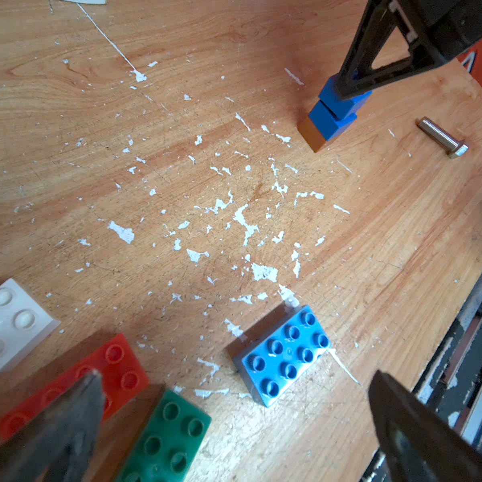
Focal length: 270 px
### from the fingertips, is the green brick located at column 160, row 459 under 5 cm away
no

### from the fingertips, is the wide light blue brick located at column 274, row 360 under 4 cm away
no

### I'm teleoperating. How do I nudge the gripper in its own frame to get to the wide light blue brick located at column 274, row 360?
right 2.8 cm / down 6.2 cm / forward 6.1 cm

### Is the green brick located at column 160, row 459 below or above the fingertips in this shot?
below

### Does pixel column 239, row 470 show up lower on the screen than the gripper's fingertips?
yes

